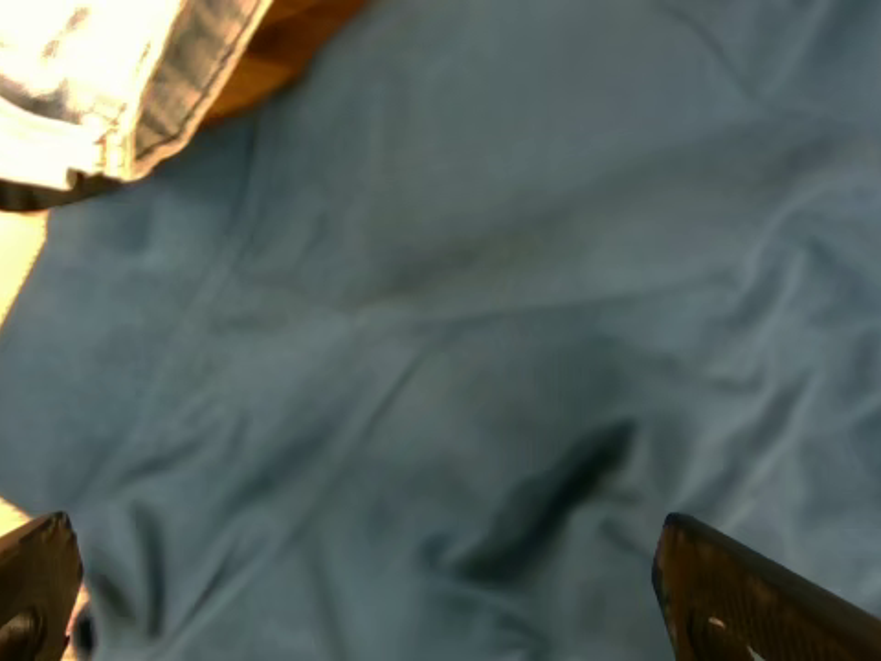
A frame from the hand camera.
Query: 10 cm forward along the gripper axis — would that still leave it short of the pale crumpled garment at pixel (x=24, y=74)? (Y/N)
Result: N
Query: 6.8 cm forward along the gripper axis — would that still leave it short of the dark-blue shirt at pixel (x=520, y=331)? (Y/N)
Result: Y
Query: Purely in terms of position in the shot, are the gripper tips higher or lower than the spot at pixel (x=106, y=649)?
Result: higher
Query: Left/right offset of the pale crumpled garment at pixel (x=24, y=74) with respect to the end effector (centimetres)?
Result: 7.5 left
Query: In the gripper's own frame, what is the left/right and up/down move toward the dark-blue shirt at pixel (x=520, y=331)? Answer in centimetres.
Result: 6.7 right; 4.6 down
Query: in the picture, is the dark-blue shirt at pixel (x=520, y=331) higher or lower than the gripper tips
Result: higher
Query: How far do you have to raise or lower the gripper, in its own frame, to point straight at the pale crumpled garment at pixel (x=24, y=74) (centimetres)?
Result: 6.6 up
